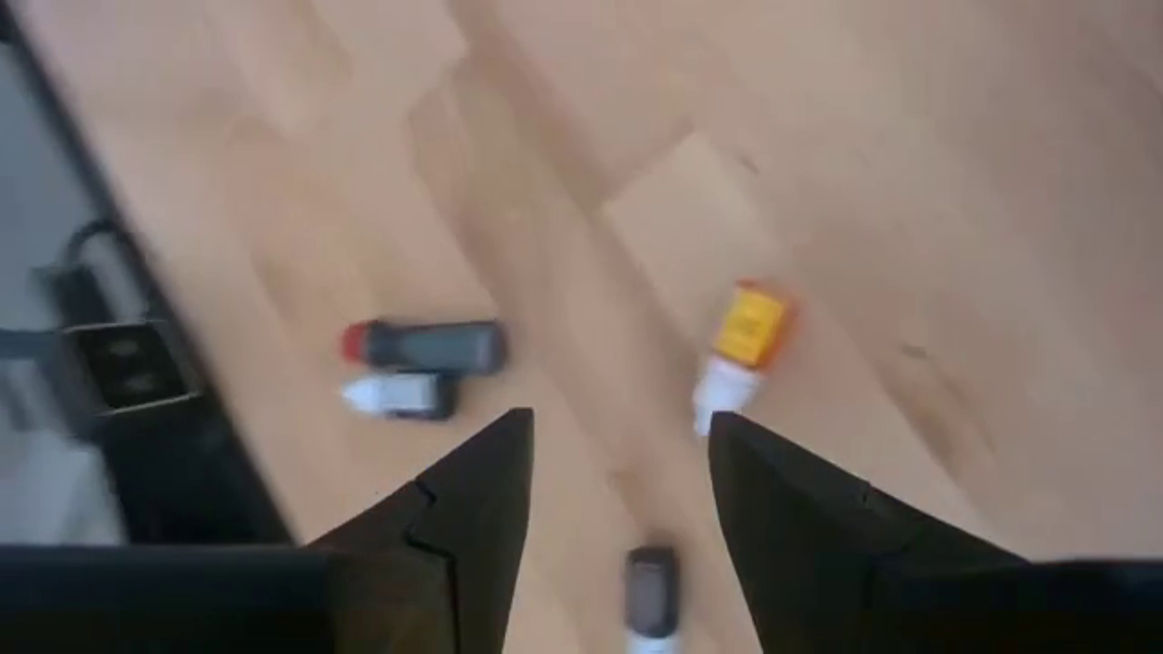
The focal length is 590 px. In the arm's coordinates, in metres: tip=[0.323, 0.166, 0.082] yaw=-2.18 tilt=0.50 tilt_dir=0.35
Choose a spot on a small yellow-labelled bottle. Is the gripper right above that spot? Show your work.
Small yellow-labelled bottle: pixel (753, 329)
Where the gripper would land: (712, 376)
Offset right in the image: about 0.011 m
Offset up in the image: about 0.014 m
Image right, in the arm's axes = (cos(yaw), sin(yaw)) = (cos(-2.18), sin(-2.18)) = (-0.572, -0.820)
Image up, in the arm's axes = (-sin(yaw), cos(yaw)) = (0.820, -0.572)
Move = offset right * image right + offset up * image up = 0.011 * (-0.572, -0.820) + 0.014 * (0.820, -0.572) = (0.005, -0.017) m
New position = tip + move = (0.323, 0.166) + (0.005, -0.017) = (0.328, 0.149) m
Distance to move = sqrt(0.005^2 + (-0.017)^2) = 0.018 m
Lined up (within 0.02 m)? 0.018 < 0.02, so yes
